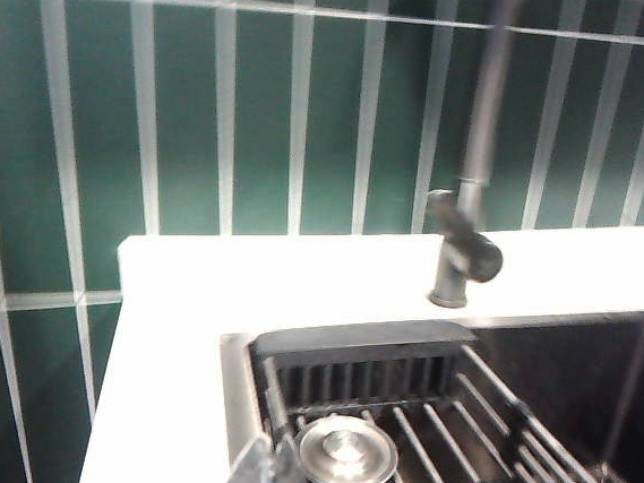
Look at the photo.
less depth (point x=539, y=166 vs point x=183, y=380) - Point x=183, y=380.
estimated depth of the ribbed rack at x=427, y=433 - 47.6 cm.
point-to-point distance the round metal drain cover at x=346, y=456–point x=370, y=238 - 27.7 cm.
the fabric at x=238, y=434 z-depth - No fabric visible.
